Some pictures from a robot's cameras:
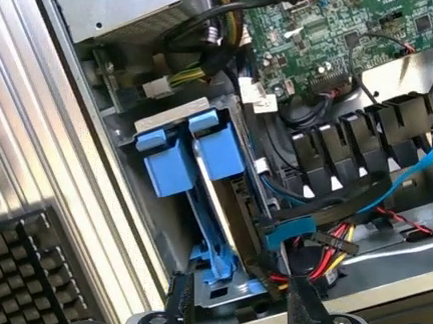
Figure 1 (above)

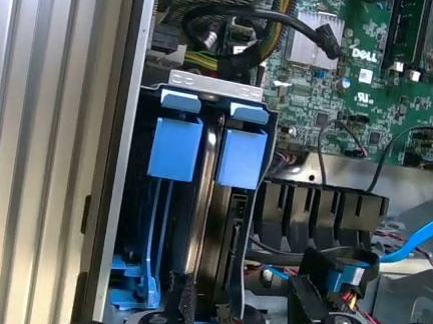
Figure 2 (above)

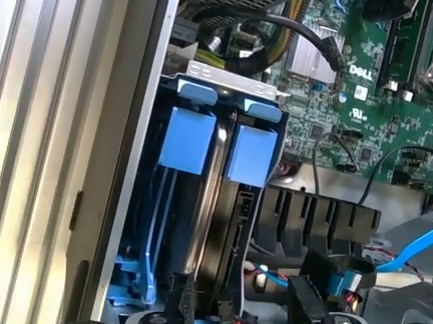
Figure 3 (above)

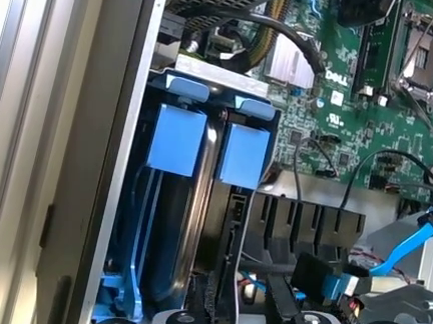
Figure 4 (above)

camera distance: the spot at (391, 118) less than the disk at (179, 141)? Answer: no
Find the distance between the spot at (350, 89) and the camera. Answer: 0.37 m
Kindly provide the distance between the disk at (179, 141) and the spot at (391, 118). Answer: 0.31 m
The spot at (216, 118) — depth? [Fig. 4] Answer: 0.18 m
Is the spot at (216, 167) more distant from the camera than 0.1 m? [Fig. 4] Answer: yes
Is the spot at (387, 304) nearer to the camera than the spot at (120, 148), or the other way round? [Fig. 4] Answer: the spot at (120, 148)
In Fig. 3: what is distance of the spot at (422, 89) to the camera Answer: 0.39 m
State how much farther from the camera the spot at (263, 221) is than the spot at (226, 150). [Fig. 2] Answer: 0.08 m
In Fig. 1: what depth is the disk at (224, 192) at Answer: 0.24 m
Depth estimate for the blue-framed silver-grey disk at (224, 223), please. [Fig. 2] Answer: 0.19 m
